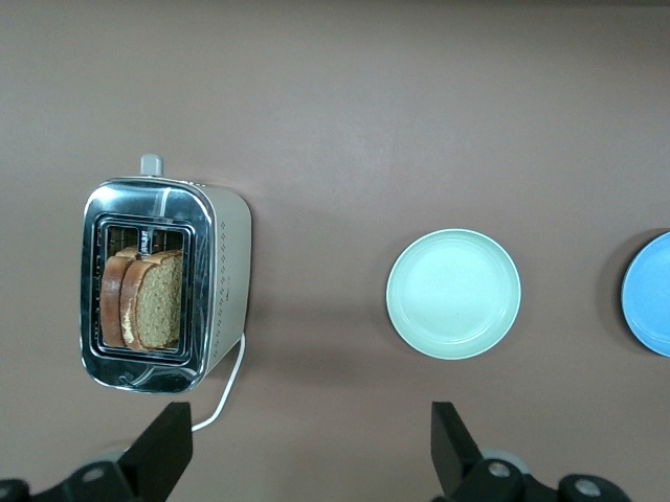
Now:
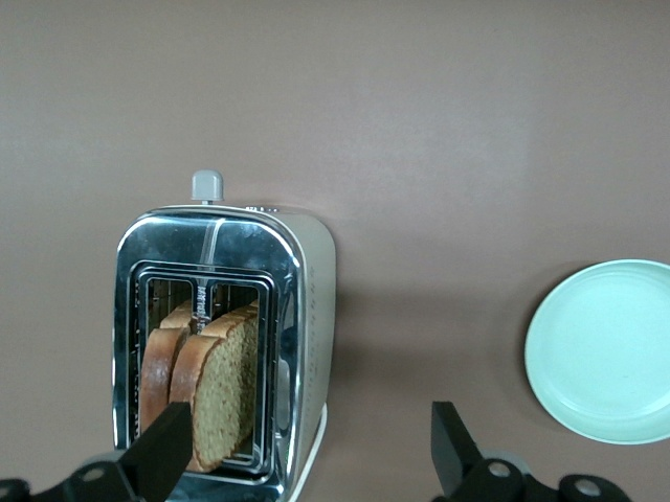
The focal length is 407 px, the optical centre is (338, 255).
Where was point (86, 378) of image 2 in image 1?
[52, 318]
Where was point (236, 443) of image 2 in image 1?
[167, 341]
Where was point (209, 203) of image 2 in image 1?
[153, 176]
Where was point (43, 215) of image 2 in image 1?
[18, 185]
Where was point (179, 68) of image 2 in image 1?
[134, 74]
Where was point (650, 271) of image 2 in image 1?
[472, 238]
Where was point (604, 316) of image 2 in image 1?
[443, 269]
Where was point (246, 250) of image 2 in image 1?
[175, 207]
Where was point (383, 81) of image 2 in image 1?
[290, 93]
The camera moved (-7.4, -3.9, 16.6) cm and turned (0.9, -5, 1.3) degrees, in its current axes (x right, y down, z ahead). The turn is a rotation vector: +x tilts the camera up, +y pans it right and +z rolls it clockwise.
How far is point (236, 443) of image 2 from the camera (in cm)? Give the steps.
Match in image 1: (167, 341)
Lens distortion: small
Without the rotation = (167, 341) rotated by (-0.9, 5, -1.3) degrees = (209, 348)
Shift in y = 348 - 443 = -95 px
Pixels from centre = 348 - 255 = 93 px
Depth = (focal length · move down - pixels from centre · move ahead) / shift = (407 · (-3.9) - 93 · 16.6) / (-95) = (-1587.3 - 1543.8) / (-95) = -3131.1 / (-95) = 33.0 cm
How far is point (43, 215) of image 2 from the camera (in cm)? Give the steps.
Match in image 1: (18, 185)
Lens distortion: small
Without the rotation = (18, 185) rotated by (-0.9, 5, -1.3) degrees = (71, 202)
Shift in x = 71 - 43 = 28 px
Pixels from centre = 71 - 338 = -267 px
Depth = (focal length · move right - pixels from centre · move ahead) / shift = (407 · (-7.4) - (-267) · 16.6) / 28 = (-3011.8 - (-4432.2)) / 28 = 1420.4 / 28 = 50.7 cm
